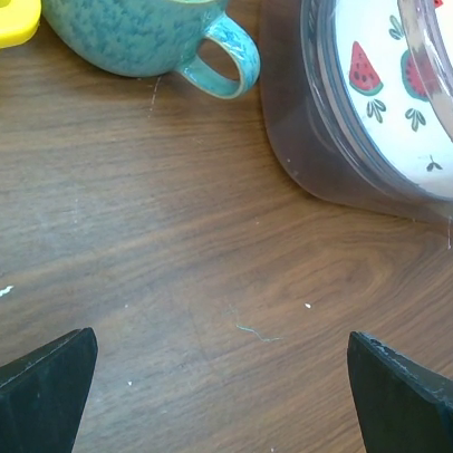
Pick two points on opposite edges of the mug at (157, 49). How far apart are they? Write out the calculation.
Real size ≈ 10.3 cm
Opposite edges: (73, 49), (257, 49)
Size in the image = 257 − 73 = 184 px
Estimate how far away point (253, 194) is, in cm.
32.5
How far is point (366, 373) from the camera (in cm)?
12.7
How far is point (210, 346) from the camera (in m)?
0.295
